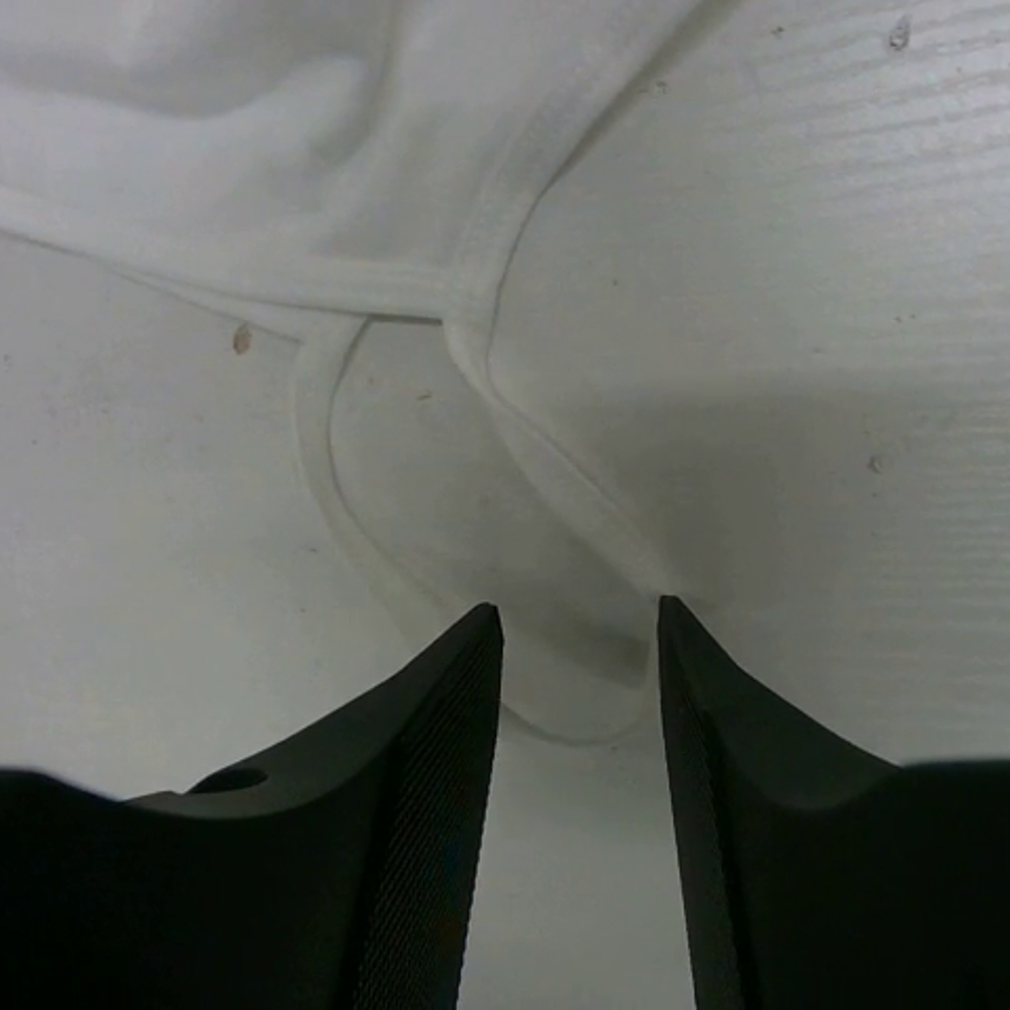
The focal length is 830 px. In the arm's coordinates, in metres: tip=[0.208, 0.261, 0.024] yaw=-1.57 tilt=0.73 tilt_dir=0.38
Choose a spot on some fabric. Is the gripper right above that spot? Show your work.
Fabric: pixel (314, 169)
Where the gripper would land: (593, 605)
Error right in the image ≈ -0.051 m
Error up in the image ≈ 0.081 m
Image right, in the arm's axes = (cos(yaw), sin(yaw)) = (cos(-1.57), sin(-1.57)) = (0.001, -1.000)
Image up, in the arm's axes = (-sin(yaw), cos(yaw)) = (1.000, 0.001)
Move = error right × image right + error up × image up = -0.051 × (0.001, -1.000) + 0.081 × (1.000, 0.001) = (0.081, 0.051) m
Target = tip + move = (0.208, 0.261) + (0.081, 0.051) = (0.289, 0.312) m
Distance to move = √(0.081² + 0.051²) = 0.096 m
Lined up (within 0.02 m)? 0.096 ≥ 0.02, so no
